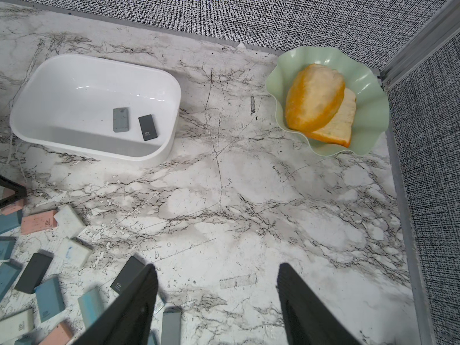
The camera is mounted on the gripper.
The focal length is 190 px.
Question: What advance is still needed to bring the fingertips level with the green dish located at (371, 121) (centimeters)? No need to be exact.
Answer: The remaining forward travel before the fingers are even with the green dish located at (371, 121) is 29 centimeters.

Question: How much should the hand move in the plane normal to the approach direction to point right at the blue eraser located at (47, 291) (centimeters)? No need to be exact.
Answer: The alignment correction needed for the blue eraser located at (47, 291) in gripper coordinates is 24 centimeters to the left and 18 centimeters down.

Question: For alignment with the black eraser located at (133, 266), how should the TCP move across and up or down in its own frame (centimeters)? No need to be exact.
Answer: In the gripper frame, pointing the fingers straight at the black eraser located at (133, 266) calls for a shift of 13 centimeters to the left and 16 centimeters down.

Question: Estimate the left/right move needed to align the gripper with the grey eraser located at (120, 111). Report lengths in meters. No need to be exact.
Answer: Lining my fingers up with the grey eraser located at (120, 111) takes a sideways move of 0.19 meters to the left.

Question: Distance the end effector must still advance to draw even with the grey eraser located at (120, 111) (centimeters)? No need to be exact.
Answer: The forward offset of the grey eraser located at (120, 111) from the gripper's fingertips along the gripper's pointing direction is 31 centimeters.

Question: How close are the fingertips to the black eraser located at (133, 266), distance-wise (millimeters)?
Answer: The distance separating the black eraser located at (133, 266) from the fingertips is 248 millimeters.

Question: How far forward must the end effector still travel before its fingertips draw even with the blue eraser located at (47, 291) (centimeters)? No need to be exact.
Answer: The fingertips would draw even with the blue eraser located at (47, 291) after a forward move of 10 centimeters.

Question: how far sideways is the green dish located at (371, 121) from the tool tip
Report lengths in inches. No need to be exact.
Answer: Compared with the fingertips, the green dish located at (371, 121) sits off to the side by 11 inches to the right.

